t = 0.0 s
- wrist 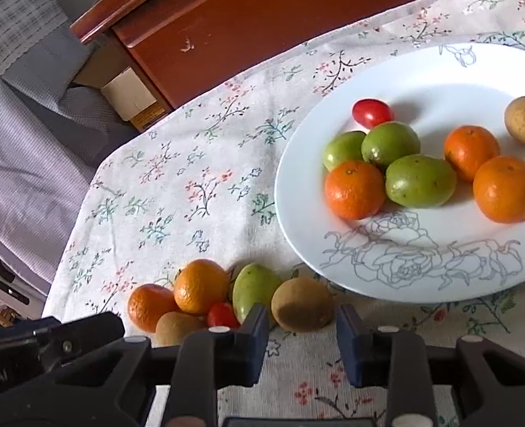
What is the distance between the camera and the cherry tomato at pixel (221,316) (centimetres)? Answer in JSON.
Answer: {"answer_cm": 19.8}
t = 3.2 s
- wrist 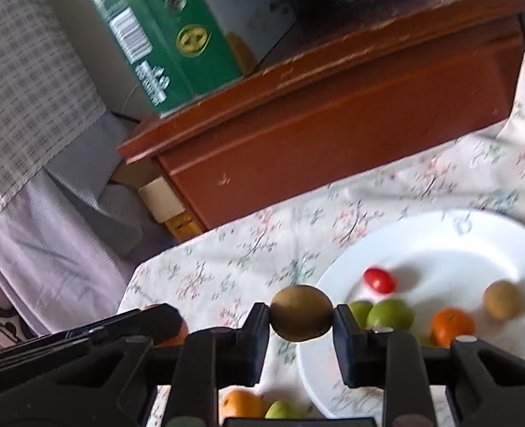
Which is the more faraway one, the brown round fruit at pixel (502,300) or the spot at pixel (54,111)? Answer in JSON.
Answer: {"answer": "spot at pixel (54,111)"}
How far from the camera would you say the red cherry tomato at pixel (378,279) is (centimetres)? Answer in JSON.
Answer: {"answer_cm": 28.5}
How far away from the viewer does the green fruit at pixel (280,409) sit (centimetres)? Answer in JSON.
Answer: {"answer_cm": 23.9}
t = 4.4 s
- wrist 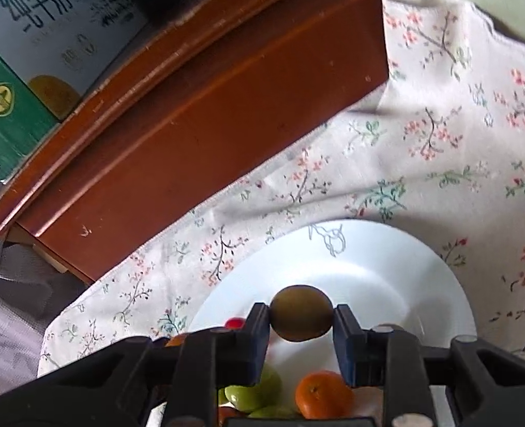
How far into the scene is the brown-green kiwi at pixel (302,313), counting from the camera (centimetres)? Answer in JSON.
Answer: {"answer_cm": 13.7}
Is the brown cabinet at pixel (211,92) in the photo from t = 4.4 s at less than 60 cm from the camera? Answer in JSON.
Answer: {"answer": true}
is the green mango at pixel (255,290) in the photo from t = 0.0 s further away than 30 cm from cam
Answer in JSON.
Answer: {"answer": false}
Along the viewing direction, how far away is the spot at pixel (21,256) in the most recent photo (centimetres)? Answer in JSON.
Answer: {"answer_cm": 54.1}
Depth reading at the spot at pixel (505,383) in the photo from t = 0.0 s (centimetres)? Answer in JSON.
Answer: {"answer_cm": 6.6}
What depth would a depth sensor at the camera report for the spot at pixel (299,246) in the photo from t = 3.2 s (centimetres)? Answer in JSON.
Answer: {"answer_cm": 39.8}
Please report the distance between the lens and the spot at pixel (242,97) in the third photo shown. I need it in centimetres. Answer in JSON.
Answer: {"answer_cm": 31.0}
